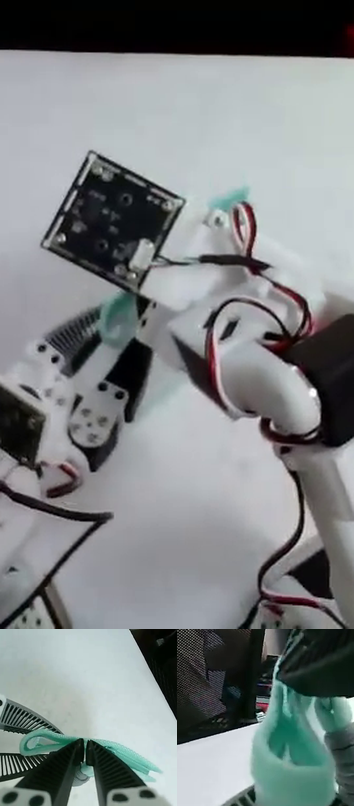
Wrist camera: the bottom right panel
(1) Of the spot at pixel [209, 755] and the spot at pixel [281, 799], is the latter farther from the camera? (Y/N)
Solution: N
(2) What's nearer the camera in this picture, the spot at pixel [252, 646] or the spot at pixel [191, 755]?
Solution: the spot at pixel [191, 755]
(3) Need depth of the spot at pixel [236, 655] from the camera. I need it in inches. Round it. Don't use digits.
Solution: twenty-nine inches
